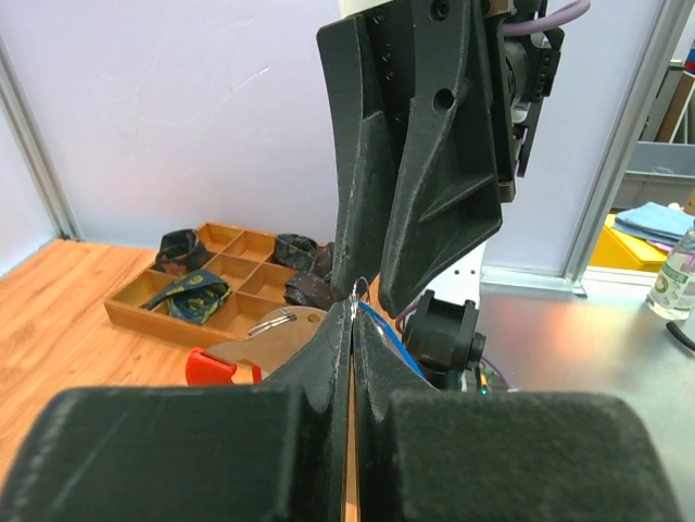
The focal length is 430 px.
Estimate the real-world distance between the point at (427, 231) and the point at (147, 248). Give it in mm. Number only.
878
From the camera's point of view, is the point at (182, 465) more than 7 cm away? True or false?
False
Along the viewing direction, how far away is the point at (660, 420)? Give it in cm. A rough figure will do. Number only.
53
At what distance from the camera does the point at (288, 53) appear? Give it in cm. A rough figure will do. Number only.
65
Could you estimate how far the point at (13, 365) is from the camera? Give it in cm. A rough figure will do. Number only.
58
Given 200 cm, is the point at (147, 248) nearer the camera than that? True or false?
True
